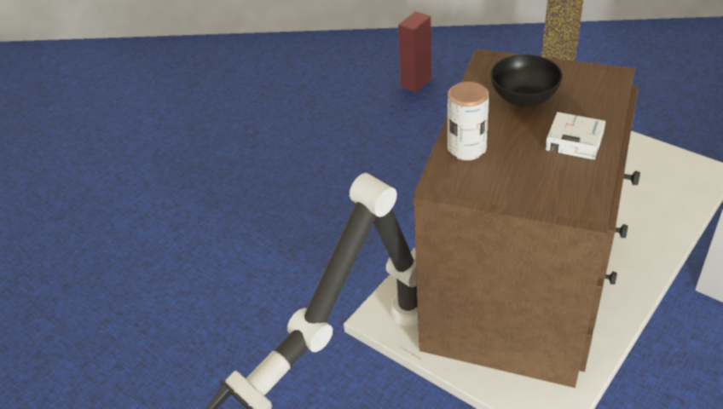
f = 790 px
Set the gripper width for the can: how wide is it (meters)? Just the number.

0.06

What's the distance to the bowl from the camera position (meters)? Just the number.

1.49

Please work out how wide the box is. [meters] Just the number.

0.09

How long does the can measure from end to end (meters)? Just the number.

0.13

